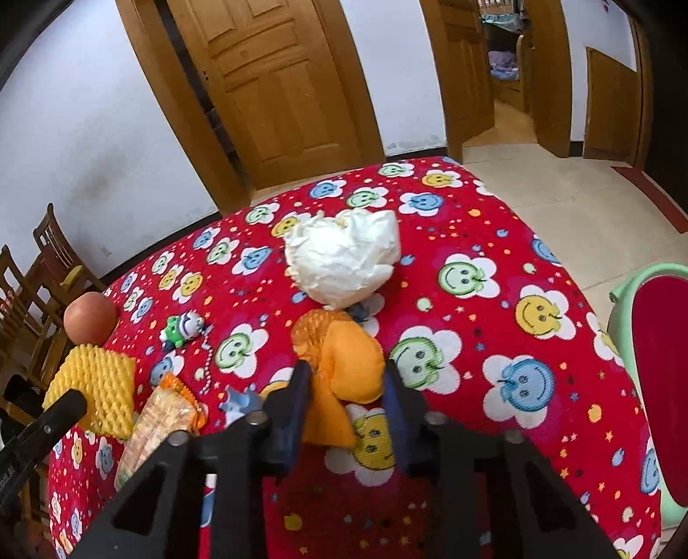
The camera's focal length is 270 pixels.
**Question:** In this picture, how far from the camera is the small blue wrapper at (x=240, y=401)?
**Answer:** approximately 11.5 cm

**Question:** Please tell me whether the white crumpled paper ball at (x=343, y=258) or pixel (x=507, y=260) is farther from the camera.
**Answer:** pixel (x=507, y=260)

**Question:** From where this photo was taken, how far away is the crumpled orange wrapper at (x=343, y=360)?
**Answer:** approximately 10.7 cm

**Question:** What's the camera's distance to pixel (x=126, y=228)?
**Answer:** approximately 137.9 cm

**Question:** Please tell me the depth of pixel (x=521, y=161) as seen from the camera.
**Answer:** approximately 126.7 cm

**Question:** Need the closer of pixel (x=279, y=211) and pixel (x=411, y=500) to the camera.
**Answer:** pixel (x=411, y=500)

